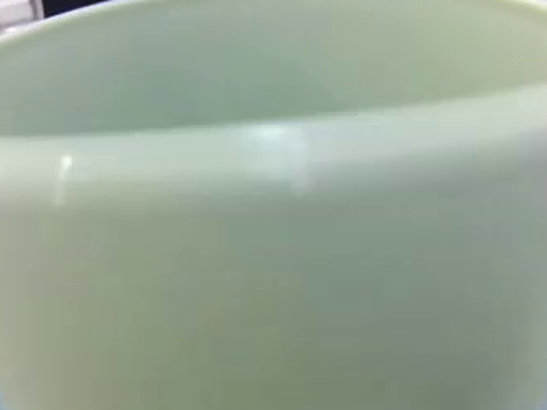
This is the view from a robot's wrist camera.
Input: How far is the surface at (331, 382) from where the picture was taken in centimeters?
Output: I'd say 5.1 centimeters.
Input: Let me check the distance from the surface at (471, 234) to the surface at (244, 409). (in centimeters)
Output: Looks like 2.5 centimeters.
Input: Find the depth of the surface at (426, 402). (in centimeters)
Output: Maybe 5.5 centimeters.
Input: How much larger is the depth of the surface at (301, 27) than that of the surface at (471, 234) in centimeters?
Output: Around 5.8 centimeters deeper.
